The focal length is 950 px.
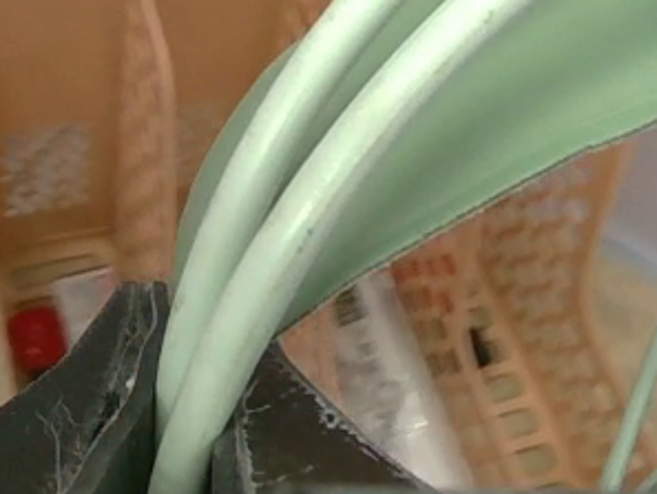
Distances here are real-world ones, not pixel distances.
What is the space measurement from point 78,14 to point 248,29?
88mm

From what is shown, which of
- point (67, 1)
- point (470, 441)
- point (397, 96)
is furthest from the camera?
point (470, 441)

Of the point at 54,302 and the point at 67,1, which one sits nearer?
the point at 67,1

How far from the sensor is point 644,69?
0.10m

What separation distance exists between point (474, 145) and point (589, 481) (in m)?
0.53

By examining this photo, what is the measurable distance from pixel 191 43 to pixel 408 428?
0.26m

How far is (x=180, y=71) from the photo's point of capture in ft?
1.57

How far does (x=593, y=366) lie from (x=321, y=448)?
1.655ft

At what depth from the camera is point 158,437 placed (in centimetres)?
10.0

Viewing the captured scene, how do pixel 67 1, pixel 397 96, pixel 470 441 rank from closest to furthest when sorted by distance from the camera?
pixel 397 96
pixel 67 1
pixel 470 441

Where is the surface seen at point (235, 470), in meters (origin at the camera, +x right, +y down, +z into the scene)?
(-0.008, 0.019, 0.084)

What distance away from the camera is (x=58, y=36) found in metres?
0.43

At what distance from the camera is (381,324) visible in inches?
23.29

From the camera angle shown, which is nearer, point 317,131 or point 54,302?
point 317,131

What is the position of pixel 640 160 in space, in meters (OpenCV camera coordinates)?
(0.210, -0.060, 0.661)

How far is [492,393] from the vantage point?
62.9 centimetres

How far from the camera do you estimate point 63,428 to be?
0.291ft

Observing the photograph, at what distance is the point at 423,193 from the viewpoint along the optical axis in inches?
4.10

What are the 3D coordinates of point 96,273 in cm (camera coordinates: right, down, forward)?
(-14.6, 1.6, 59.0)

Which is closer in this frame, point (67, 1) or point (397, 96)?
point (397, 96)

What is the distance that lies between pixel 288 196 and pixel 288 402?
0.02 meters

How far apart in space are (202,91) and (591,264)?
0.24 meters

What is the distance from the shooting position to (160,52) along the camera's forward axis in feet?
1.26
